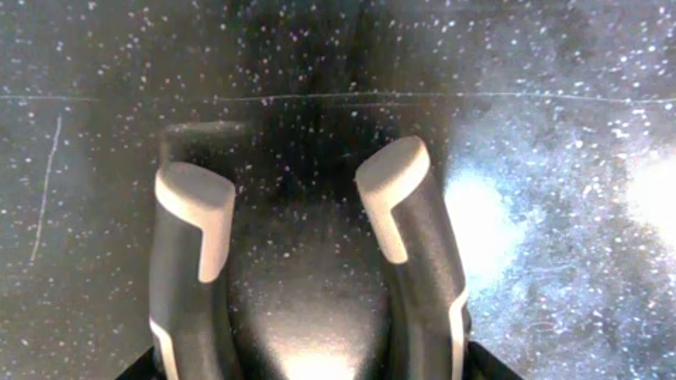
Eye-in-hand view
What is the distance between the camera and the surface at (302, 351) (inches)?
3.9in, roughly.
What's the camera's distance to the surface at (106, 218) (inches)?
Looks like 3.3in.
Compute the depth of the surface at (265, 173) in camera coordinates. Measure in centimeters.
8.5cm from the camera.
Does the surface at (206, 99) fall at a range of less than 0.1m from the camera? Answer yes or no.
yes
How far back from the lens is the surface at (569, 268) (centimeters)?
Close to 9.8cm.
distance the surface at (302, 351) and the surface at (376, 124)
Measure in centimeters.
Somewhere around 5.1cm.
